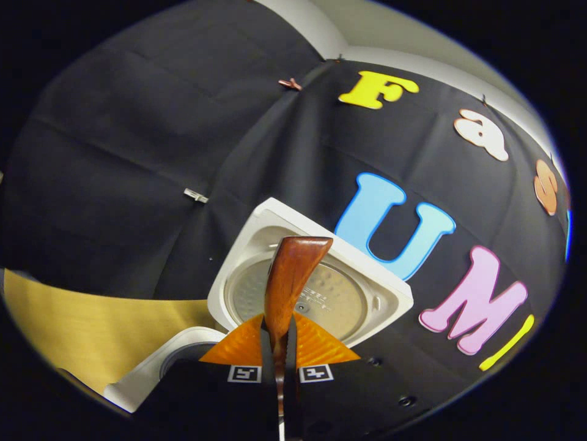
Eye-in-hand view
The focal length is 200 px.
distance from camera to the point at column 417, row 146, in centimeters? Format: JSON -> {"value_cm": 54.5}
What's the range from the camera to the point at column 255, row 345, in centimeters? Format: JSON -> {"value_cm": 8.6}
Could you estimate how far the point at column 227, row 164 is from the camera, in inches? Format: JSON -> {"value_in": 29.3}
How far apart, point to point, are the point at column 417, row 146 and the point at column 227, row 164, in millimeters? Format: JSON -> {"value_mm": 741}
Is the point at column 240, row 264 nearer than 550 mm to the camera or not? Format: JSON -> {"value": true}
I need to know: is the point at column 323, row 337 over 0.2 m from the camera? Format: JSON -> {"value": false}
